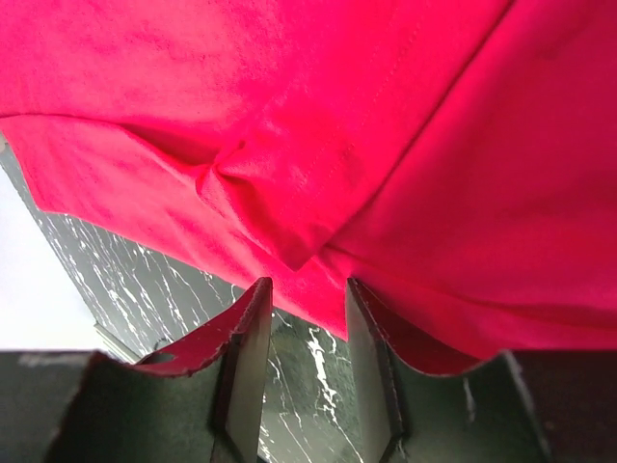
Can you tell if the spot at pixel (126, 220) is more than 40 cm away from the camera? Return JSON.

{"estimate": false}

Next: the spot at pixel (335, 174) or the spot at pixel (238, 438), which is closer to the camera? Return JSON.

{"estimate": "spot at pixel (238, 438)"}

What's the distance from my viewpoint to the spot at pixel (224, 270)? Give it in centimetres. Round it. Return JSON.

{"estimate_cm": 22}

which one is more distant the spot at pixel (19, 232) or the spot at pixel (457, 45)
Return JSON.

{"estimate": "spot at pixel (19, 232)"}

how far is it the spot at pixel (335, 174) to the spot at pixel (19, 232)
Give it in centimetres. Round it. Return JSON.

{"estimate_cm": 75}

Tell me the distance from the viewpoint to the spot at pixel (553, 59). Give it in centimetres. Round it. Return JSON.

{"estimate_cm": 8}

